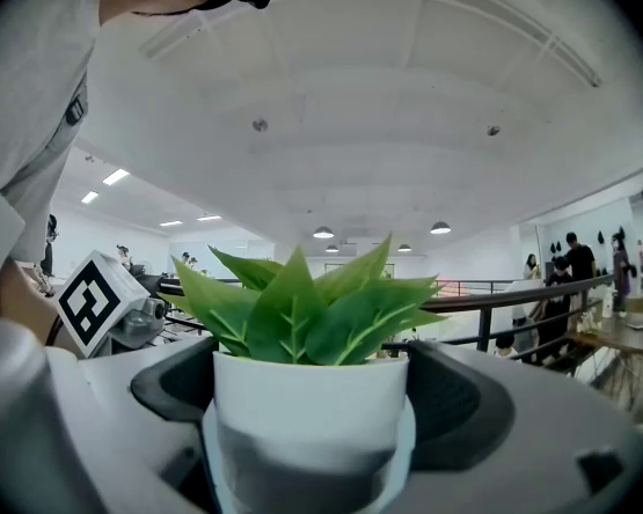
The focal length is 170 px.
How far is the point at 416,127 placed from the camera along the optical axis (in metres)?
2.48

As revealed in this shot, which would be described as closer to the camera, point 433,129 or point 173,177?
point 173,177

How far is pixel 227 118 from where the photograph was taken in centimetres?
223.0

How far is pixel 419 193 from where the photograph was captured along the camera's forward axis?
180.11 inches

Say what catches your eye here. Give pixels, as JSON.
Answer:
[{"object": "potted plant", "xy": [312, 411]}]

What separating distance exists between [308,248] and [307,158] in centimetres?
512.8

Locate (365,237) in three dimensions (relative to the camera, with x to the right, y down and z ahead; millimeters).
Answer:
(1804, -782, 7058)

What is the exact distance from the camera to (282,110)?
2.25 m

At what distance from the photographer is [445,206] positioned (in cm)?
498.3

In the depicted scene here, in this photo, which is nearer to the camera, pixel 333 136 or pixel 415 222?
pixel 333 136

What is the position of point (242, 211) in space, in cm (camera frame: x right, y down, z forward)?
(-168.0, -98.9, 346.8)

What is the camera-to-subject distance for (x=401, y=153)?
126.26 inches

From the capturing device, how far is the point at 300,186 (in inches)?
182.43

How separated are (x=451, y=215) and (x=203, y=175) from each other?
663.0cm

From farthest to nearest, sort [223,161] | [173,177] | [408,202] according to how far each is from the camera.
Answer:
1. [408,202]
2. [223,161]
3. [173,177]

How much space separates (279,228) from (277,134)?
10.336 ft

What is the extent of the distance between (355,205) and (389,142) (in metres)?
2.66

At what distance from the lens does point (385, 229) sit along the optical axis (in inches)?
283.61
